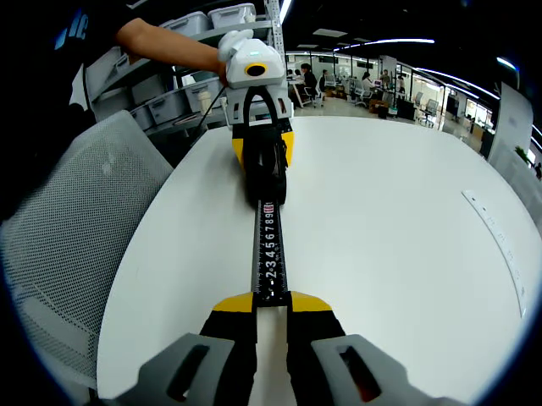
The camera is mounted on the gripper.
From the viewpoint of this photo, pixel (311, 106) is 3794 millimeters away.
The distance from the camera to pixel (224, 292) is 141 millimeters.
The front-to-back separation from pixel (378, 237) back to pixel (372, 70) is 3420 millimeters.
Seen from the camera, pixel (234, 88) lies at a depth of 202 millimeters.
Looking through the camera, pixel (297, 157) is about 308 millimeters away.
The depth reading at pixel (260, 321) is 120 millimeters.
